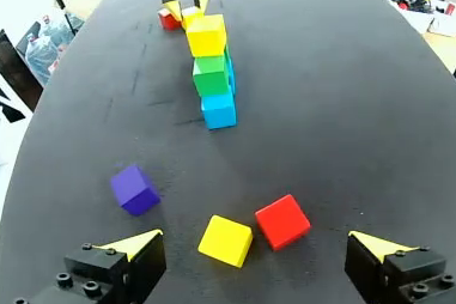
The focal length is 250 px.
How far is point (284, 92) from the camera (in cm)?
28.0
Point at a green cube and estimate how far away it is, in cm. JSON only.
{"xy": [210, 71], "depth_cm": 22.0}
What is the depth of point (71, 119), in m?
0.287
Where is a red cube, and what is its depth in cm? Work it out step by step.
Pixel: (281, 220)
Edges: (263, 233), (300, 211)
Apparent span = √((300 - 263)² + (233 - 211)²) = 43 px
Actual span ≈ 3.2 cm
Distance = focal length × actual span / apparent span = 250 × 3.2 / 43 = 18.6 cm
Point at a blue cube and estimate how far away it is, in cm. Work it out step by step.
Pixel: (217, 108)
Edges: (204, 113), (235, 108)
Apparent span = √((235 - 204)² + (113 - 108)²) = 31 px
Actual span ≈ 3.0 cm
Distance = focal length × actual span / apparent span = 250 × 3.0 / 31 = 24.2 cm
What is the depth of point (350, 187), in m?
0.215
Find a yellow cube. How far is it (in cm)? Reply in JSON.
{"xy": [225, 242], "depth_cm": 17.1}
